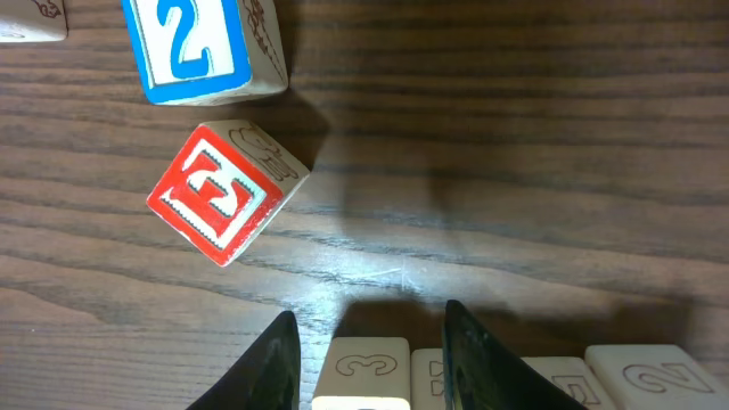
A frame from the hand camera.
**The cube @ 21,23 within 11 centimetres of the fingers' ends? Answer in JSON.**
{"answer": false}

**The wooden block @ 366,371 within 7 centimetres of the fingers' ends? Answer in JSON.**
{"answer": true}

